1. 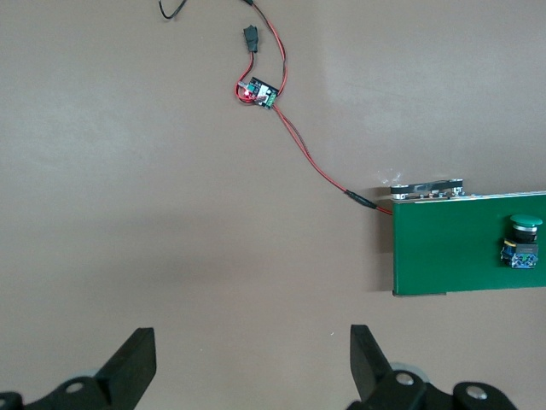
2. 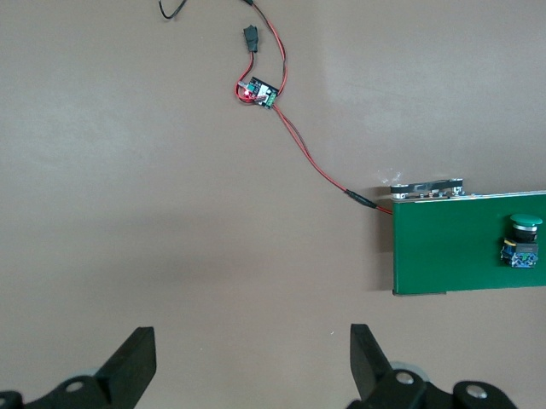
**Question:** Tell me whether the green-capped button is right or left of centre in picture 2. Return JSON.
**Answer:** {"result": "right"}

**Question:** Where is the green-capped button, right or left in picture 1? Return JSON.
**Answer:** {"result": "right"}

